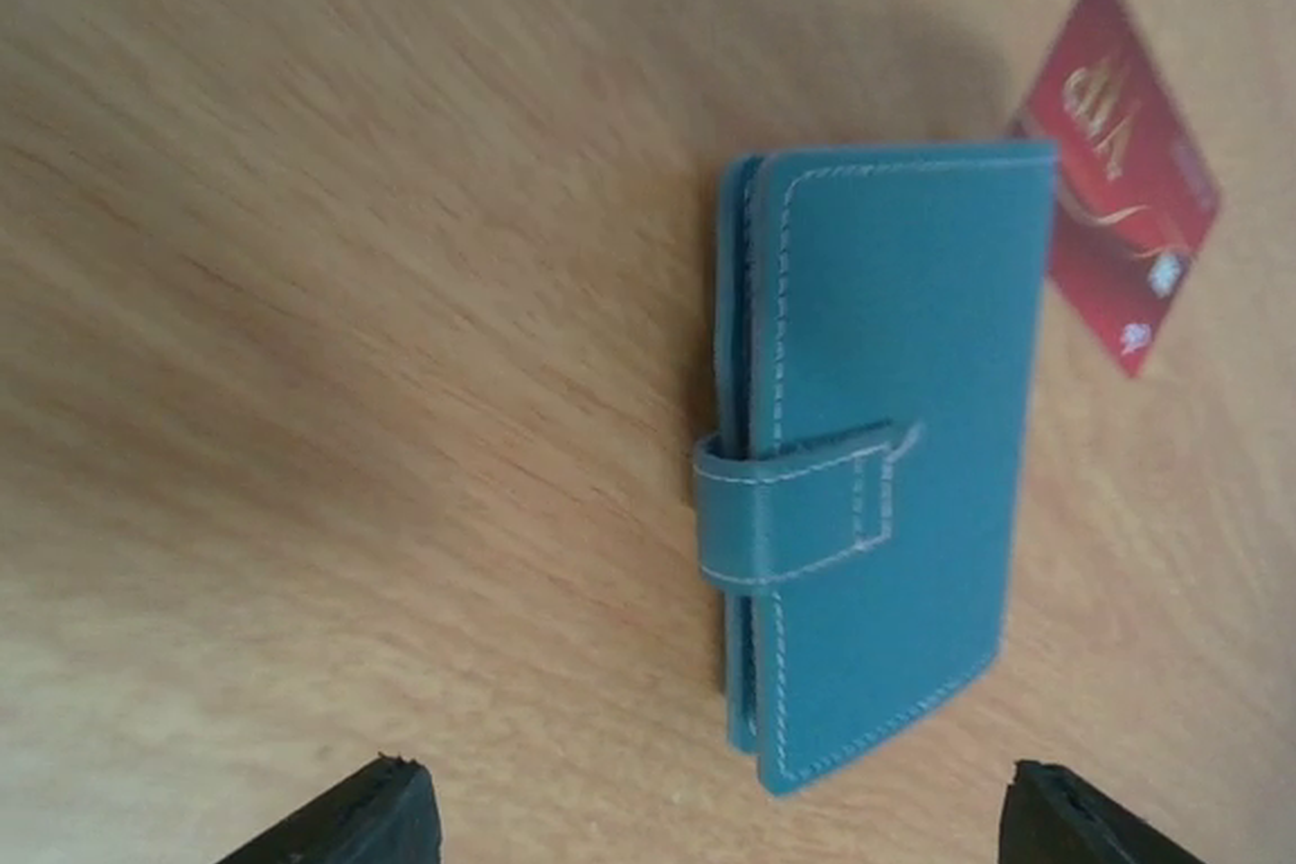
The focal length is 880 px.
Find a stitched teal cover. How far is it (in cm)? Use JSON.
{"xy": [878, 268], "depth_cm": 13.0}
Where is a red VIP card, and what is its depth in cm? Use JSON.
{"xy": [1137, 199], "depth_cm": 20.6}
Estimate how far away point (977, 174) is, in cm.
13.8
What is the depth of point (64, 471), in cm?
9.7
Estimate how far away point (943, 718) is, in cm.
22.4
